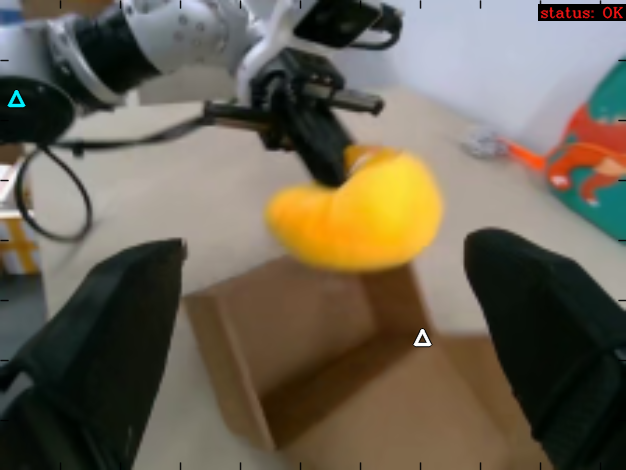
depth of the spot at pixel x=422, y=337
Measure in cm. 30.3 cm
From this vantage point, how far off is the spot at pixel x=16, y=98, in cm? 26.1 cm
